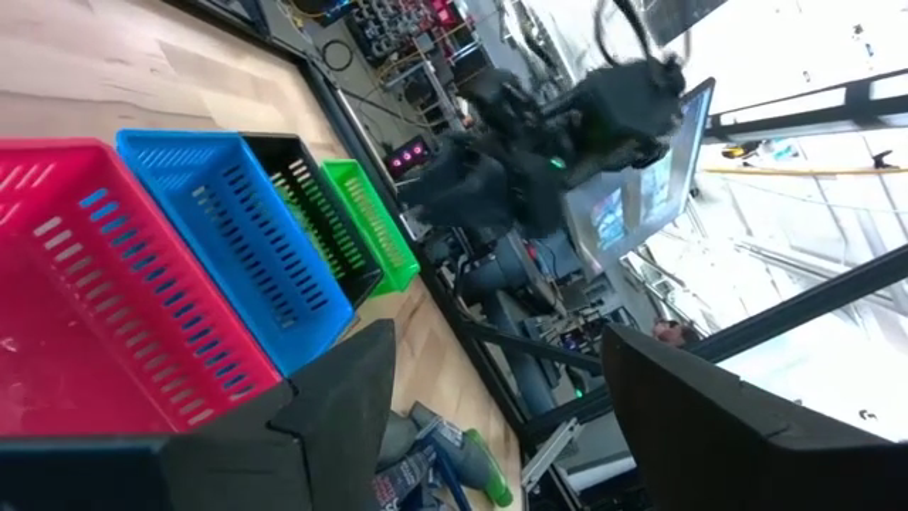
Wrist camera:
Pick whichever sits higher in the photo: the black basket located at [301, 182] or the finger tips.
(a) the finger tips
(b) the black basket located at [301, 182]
b
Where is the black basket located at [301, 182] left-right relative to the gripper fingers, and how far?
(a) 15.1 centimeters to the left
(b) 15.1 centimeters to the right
a
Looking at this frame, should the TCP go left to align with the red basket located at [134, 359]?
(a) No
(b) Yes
b
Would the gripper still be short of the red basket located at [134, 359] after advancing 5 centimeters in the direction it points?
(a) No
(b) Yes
b
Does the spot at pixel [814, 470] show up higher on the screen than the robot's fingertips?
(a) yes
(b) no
b
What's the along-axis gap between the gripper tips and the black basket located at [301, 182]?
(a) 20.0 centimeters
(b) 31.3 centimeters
b
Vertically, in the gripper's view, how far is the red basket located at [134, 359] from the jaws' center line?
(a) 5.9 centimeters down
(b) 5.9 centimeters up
a
